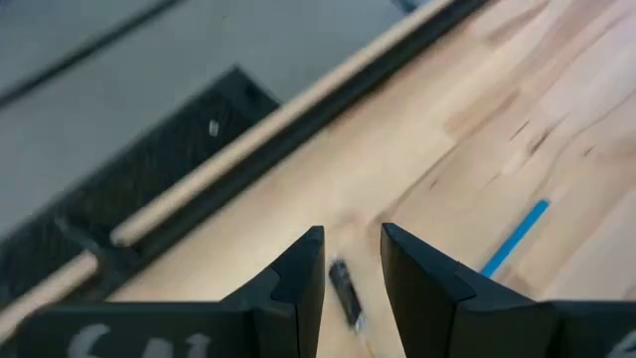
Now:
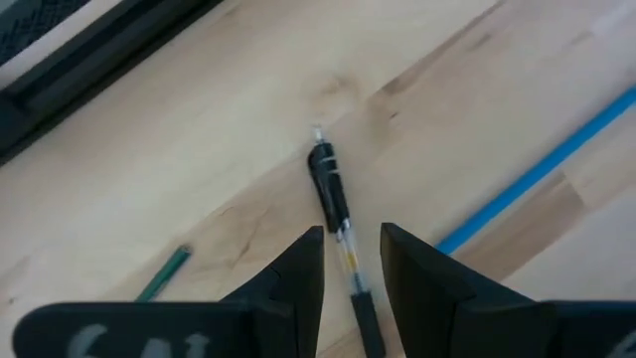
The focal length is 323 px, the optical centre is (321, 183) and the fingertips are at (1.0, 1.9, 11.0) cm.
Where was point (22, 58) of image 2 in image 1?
[141, 220]
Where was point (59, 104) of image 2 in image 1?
[162, 247]
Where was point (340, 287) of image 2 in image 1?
out of view
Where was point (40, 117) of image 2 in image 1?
[150, 255]
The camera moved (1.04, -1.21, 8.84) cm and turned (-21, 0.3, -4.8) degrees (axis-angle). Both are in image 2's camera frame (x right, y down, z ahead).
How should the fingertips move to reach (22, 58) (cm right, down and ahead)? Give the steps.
Same point in image 1: (141, 220)
Lens distortion: small
With the camera's turn undone = (141, 220) rotated by (21, -0.3, 4.8) degrees = (135, 84)
Shift in x = 135 - 22 = 113 px
Pixels from centre = 135 - 321 = -186 px
Depth = (focal length * move right - pixels from centre * move ahead) / shift = (323 * 1.04 - (-186) * 8.84) / 113 = (335.92 - (-1644.24)) / 113 = 1980.16 / 113 = 17.5 cm
Right of the camera: about -16.4 cm
Down from the camera: about -6.8 cm
From the fingertips = (right, down, depth) - fingertips = (-16.4, -6.8, 17.5) - (1.0, 1.9, 11.0) = (-17.4, -8.7, 6.5) cm
Between the fingers? no
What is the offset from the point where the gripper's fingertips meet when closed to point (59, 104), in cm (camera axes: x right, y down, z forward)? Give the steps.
Same point in image 1: (162, 247)
Lens distortion: small
With the camera's turn undone = (162, 247) rotated by (21, -0.3, 4.8) degrees = (160, 114)
Shift in x = 160 - 59 = 101 px
Pixels from centre = 160 - 321 = -161 px
Depth = (focal length * move right - pixels from centre * move ahead) / shift = (323 * 1.04 - (-161) * 8.84) / 101 = (335.92 - (-1423.24)) / 101 = 1759.16 / 101 = 17.4 cm
Right of the camera: about -14.3 cm
Down from the camera: about -4.3 cm
From the fingertips = (right, down, depth) - fingertips = (-14.3, -4.3, 17.4) - (1.0, 1.9, 11.0) = (-15.3, -6.2, 6.4) cm
Between the fingers? no
